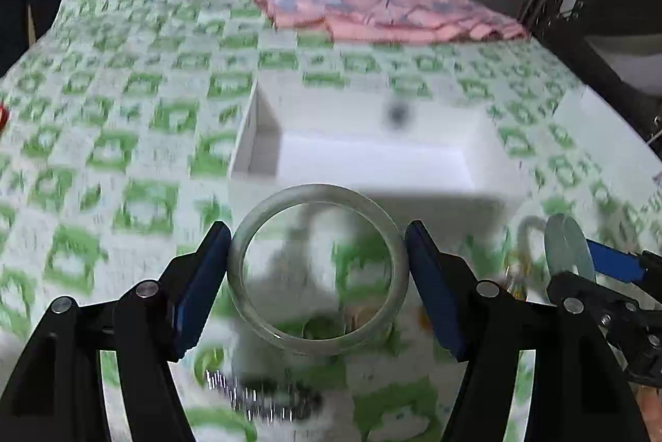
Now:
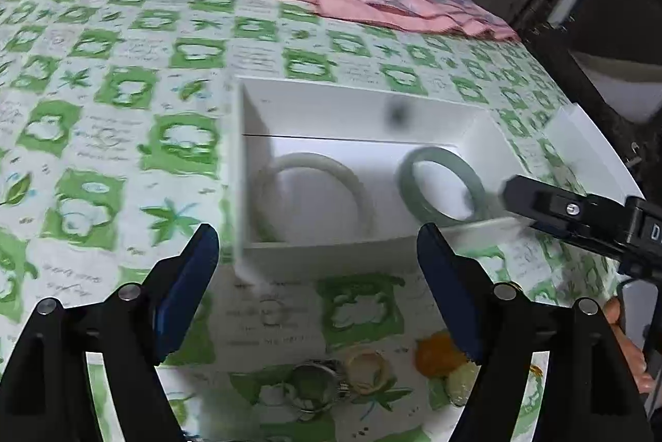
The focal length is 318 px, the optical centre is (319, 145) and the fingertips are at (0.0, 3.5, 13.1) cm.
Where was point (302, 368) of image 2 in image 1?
[316, 322]
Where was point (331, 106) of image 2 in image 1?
[336, 108]
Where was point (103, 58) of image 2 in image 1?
[151, 94]
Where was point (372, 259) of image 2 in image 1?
[378, 235]
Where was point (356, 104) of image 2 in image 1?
[358, 107]
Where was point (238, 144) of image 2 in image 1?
[252, 140]
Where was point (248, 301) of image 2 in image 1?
[272, 270]
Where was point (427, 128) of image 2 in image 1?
[425, 126]
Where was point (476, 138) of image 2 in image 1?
[472, 130]
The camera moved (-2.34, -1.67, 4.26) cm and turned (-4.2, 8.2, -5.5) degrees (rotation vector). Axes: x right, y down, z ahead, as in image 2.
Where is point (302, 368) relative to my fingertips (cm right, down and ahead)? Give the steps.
In image 1: (316, 322)
Lens distortion: too large to triangulate
Depth ≈ 11.0 cm
Right of the camera ≈ -0.7 cm
Down from the camera ≈ 9.4 cm
Offset = (right, down, depth) - fingertips = (-0.7, 9.4, 11.0) - (0.0, 3.5, 13.1) = (-0.7, 5.9, -2.1) cm
Is that point where the fingertips would close? no
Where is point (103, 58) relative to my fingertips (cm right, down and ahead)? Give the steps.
In image 1: (151, 94)
Lens distortion: too large to triangulate
Depth ≈ 19.9 cm
Right of the camera ≈ -16.8 cm
Down from the camera ≈ -6.8 cm
Offset = (right, down, depth) - fingertips = (-16.8, -6.8, 19.9) - (0.0, 3.5, 13.1) = (-16.8, -10.3, 6.8) cm
Is that point where the fingertips would close? no
